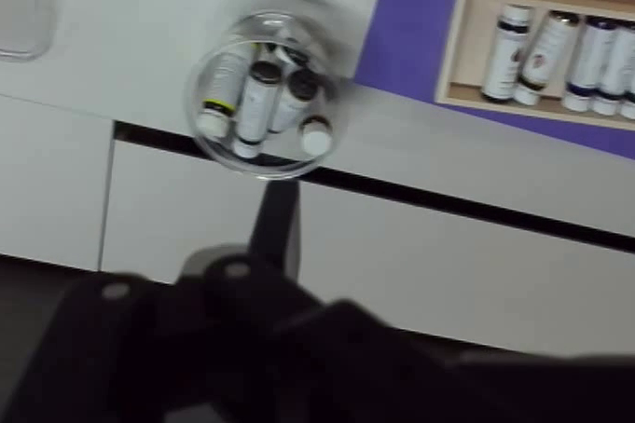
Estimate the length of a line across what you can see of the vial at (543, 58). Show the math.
Actual size ≈ 7.9 cm
Opposite edges: (522, 103), (567, 12)
Size in the image = √((567 − 522)² + (103 − 12)²) = 102 px
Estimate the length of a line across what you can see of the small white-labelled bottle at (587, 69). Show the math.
Actual size ≈ 7.8 cm
Opposite edges: (575, 110), (604, 19)
Size in the image = √((604 − 575)² + (110 − 19)²) = 96 px
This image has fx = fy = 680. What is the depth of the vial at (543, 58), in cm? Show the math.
Depth = focal length × actual size / size in the image = 680 × 7.9 / 102 = 52.7 cm
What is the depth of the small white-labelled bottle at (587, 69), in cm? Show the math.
Depth = focal length × actual size / size in the image = 680 × 7.8 / 96 = 55.2 cm
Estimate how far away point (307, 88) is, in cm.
49.8
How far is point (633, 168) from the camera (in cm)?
61.2
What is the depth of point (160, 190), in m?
0.62
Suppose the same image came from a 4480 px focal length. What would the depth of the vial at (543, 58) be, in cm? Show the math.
Depth = focal length × actual size / size in the image = 4480 × 7.9 / 102 = 347.0 cm
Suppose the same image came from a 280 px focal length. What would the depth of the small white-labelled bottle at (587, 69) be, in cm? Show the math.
Depth = focal length × actual size / size in the image = 280 × 7.8 / 96 = 22.8 cm
